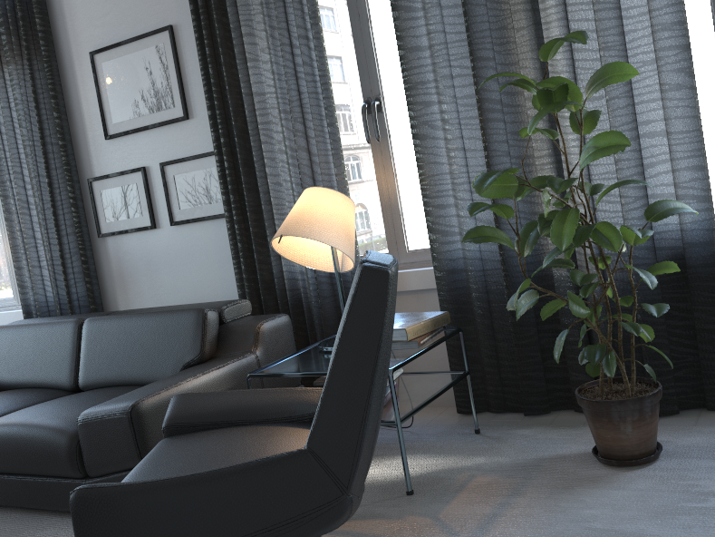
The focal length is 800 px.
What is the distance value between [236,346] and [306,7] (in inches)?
58.1

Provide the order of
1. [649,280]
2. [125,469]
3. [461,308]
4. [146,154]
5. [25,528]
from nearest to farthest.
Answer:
[649,280], [125,469], [25,528], [461,308], [146,154]

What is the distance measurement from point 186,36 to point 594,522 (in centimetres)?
287

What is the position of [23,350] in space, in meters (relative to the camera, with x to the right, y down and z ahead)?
(-1.55, 0.38, 3.75)

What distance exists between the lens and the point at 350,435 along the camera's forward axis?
1.87m

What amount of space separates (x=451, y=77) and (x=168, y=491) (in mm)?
1976

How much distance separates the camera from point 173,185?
405 cm

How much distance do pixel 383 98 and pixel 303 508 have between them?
206cm

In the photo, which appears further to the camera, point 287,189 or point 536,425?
point 287,189

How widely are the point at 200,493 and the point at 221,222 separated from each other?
7.61ft

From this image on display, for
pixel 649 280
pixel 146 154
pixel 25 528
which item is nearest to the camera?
pixel 649 280

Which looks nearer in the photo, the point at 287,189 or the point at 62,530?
the point at 62,530

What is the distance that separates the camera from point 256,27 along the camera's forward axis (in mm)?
3512

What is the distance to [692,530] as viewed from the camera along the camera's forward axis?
204 cm

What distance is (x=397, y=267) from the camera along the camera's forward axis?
2.02 m

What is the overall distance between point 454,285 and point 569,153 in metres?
0.70

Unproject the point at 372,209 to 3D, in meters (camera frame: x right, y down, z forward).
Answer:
(0.07, -0.26, 3.58)

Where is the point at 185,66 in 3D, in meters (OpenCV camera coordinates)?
(-0.84, -0.99, 3.90)

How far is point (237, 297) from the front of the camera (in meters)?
3.97

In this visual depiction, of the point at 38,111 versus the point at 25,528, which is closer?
the point at 25,528

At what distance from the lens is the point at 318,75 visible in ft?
11.3

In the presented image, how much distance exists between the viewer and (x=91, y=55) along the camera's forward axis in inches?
165

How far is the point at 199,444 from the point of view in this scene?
2243 mm
